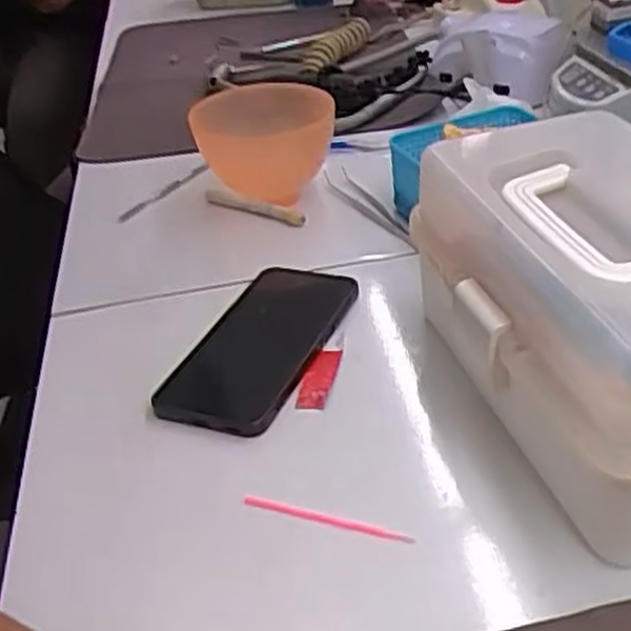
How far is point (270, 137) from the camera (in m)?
0.678
